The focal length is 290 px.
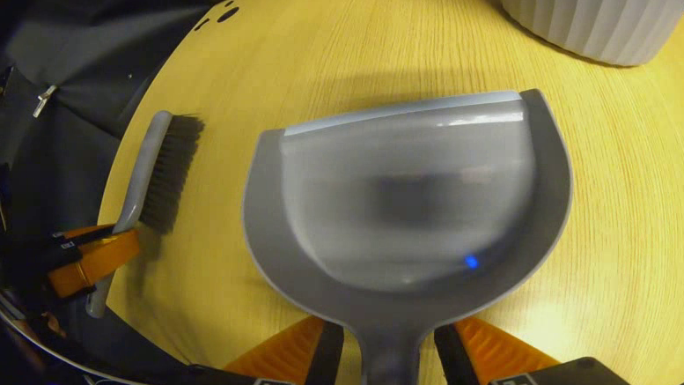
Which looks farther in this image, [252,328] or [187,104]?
[187,104]

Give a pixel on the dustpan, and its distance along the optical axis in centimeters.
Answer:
[405,220], 16.9 centimeters

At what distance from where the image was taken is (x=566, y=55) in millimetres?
166

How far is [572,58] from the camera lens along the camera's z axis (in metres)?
0.162

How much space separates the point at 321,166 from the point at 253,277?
11.3 cm

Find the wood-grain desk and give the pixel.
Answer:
(651, 220)

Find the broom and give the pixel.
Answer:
(154, 172)

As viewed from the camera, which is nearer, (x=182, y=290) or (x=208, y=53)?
(x=182, y=290)

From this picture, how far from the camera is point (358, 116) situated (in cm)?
18.1

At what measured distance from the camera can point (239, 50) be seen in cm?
32.4

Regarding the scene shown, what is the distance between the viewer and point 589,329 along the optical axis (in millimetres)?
107

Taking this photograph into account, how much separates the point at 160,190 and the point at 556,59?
1.381 feet

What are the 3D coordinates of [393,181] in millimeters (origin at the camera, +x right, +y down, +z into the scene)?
(33, -8, 178)

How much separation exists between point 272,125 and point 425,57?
0.156 m

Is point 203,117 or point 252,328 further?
point 203,117

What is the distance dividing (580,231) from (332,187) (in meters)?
0.173

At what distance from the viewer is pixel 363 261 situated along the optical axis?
0.170 meters

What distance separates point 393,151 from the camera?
17.9 centimetres

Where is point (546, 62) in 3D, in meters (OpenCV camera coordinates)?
(0.173, -0.132, 0.172)

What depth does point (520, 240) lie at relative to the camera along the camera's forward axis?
13.3 cm
